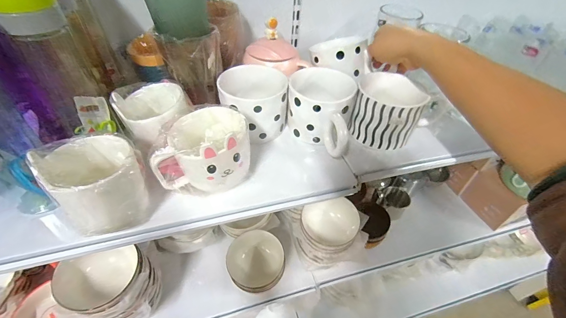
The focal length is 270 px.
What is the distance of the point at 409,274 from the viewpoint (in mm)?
946

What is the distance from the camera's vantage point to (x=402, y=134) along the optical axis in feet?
1.265

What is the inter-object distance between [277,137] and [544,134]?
297 millimetres

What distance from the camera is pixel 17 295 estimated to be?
0.554 meters

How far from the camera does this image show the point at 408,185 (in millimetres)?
791

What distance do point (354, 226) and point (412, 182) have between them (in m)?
0.297

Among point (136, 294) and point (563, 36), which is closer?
point (136, 294)

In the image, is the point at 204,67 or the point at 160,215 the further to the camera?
the point at 204,67

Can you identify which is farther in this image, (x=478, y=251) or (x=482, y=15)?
(x=478, y=251)

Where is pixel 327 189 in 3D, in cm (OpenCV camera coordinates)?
(6.1, 4.1, 37.1)

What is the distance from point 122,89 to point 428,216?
81.5cm

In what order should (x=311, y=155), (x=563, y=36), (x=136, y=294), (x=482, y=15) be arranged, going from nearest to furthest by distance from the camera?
(x=311, y=155) < (x=136, y=294) < (x=563, y=36) < (x=482, y=15)

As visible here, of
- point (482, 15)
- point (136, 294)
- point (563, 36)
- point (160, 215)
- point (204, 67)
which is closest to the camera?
point (160, 215)

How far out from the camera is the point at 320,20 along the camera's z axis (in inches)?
19.68

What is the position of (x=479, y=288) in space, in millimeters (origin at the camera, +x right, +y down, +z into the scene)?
(726, 478, 1003)

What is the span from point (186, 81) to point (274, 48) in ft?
0.500

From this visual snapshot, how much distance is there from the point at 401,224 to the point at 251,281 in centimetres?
43.9

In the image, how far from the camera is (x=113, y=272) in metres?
0.497

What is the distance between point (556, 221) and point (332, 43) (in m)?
0.387

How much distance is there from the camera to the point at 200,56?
1.111 feet

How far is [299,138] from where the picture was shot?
41.6 cm

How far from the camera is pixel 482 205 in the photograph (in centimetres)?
80.0

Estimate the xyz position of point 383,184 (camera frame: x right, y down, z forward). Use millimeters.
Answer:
(289, 75, 779)
